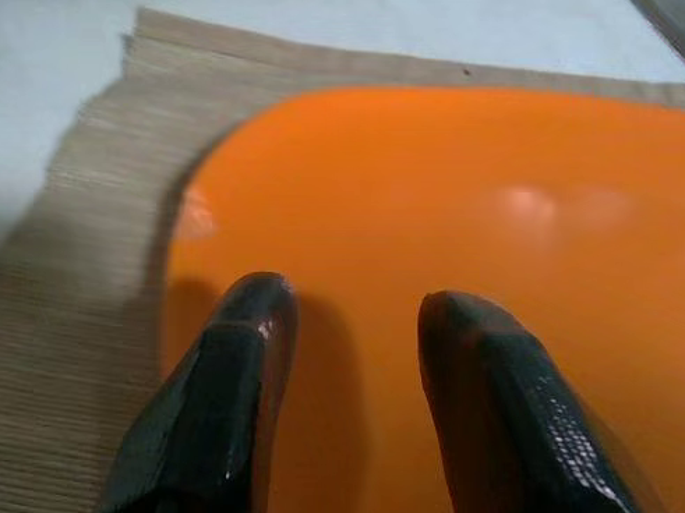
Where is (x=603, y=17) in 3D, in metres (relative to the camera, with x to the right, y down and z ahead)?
(0.144, -0.133, 0.326)

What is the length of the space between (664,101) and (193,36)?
21.7cm

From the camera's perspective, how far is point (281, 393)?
0.090 m

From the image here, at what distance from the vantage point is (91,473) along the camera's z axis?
116 millimetres

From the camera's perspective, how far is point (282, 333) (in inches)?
3.49

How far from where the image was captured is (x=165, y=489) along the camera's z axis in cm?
5.6

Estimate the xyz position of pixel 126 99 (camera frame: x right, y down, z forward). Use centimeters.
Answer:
(-8.3, -6.0, 21.5)

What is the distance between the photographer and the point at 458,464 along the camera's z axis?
81mm

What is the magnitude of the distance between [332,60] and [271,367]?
0.208 m

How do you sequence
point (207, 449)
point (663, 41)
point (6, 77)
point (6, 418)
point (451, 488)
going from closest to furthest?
point (207, 449) → point (451, 488) → point (6, 418) → point (6, 77) → point (663, 41)

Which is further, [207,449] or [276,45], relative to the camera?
[276,45]

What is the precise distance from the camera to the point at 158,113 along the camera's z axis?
20.9 cm

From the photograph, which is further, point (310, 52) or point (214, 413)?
point (310, 52)

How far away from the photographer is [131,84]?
22.3 centimetres

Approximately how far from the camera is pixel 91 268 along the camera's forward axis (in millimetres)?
156

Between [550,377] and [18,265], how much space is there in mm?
146

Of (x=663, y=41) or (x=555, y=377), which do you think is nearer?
(x=555, y=377)

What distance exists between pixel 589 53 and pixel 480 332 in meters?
0.268

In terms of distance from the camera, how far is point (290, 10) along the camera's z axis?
0.289 meters

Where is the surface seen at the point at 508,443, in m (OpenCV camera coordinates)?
(0.018, 0.021, 0.065)

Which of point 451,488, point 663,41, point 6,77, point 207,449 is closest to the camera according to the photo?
point 207,449

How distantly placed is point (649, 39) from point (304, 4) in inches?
7.21

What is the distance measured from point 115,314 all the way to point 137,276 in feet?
0.043
